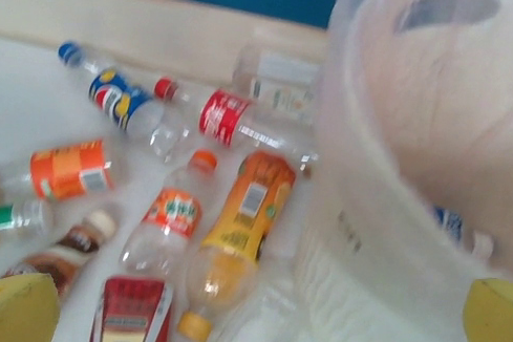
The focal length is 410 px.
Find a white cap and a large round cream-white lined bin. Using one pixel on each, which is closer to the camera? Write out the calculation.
White cap: at (100, 217), depth ≈ 43.3 cm
Large round cream-white lined bin: at (456, 97), depth ≈ 37.2 cm
Comparison: 37.2 < 43.3
Closer: large round cream-white lined bin
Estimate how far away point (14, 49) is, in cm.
60.2
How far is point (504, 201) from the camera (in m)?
0.413
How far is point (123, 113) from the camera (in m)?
0.488
